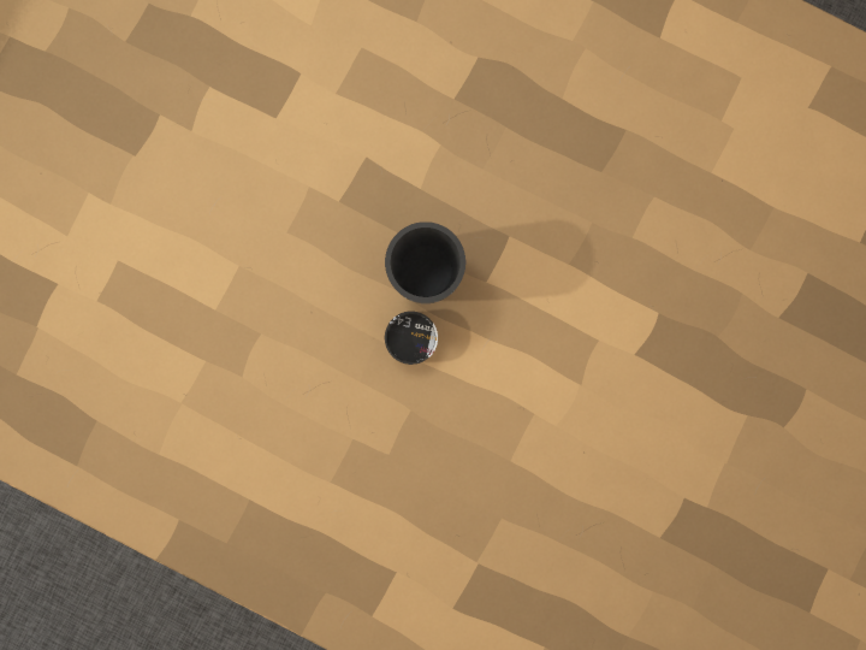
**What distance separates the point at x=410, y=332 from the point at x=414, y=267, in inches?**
2.0in

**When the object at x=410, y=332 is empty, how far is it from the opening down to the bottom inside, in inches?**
0.6in

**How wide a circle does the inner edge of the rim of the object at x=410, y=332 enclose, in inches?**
1.5in

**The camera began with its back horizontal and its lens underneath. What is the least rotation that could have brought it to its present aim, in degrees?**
1 degree

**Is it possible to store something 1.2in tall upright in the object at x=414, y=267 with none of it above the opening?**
yes

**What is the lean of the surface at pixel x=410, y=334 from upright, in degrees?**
90 degrees

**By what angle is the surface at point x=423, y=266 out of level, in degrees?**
0 degrees

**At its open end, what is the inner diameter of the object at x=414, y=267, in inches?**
1.9in

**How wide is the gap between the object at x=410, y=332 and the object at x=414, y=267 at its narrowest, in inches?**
0.3in

